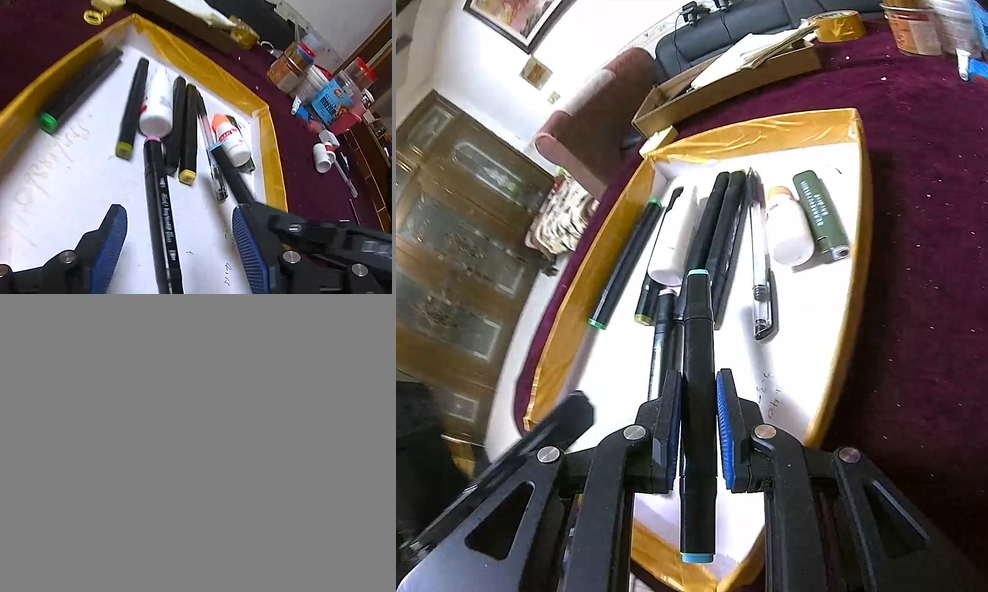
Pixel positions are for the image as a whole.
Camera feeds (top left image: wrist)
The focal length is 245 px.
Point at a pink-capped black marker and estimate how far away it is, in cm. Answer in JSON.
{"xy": [162, 215], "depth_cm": 16.1}
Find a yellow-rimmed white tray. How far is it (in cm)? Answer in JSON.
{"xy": [270, 141], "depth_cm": 28.2}
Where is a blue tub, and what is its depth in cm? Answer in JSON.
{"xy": [329, 100], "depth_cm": 55.5}
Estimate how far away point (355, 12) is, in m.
1.322
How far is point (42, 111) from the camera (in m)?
0.158
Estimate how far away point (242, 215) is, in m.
0.107
